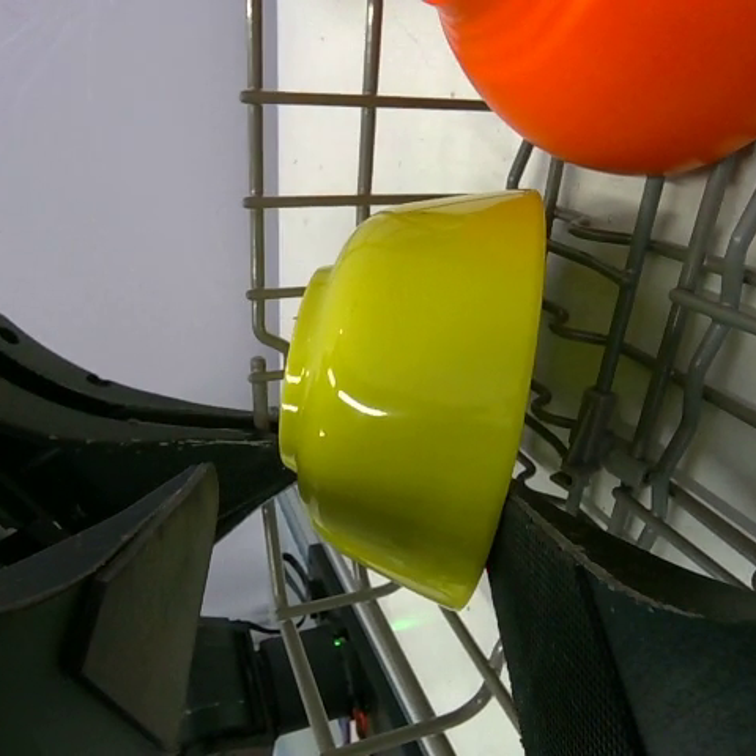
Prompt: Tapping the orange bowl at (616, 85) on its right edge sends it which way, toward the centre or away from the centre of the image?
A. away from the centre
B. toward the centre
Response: B

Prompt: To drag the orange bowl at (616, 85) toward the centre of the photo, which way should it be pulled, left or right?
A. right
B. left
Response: B

